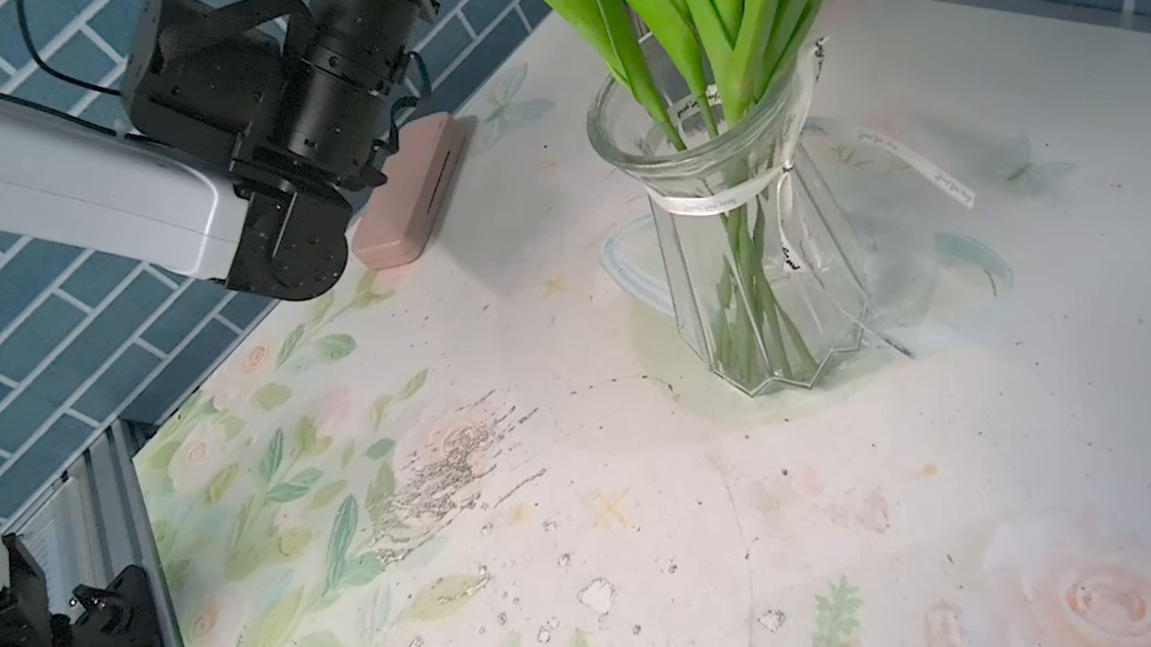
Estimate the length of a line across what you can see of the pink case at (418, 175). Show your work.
True size ≈ 16.3 cm
Opposite edges: (376, 267), (447, 113)
Size in pixels = √((447 - 376)² + (267 - 113)²) = 170 px
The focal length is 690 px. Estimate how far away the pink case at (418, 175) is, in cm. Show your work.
Depth = focal length · true size / size in pixels = 690 · 16.3 / 170 = 66.2 cm
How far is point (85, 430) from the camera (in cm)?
71.1
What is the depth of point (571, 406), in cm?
47.3
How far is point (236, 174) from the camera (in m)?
0.37
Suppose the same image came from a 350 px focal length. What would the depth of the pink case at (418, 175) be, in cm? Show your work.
Depth = focal length · true size / size in pixels = 350 · 16.3 / 170 = 33.6 cm
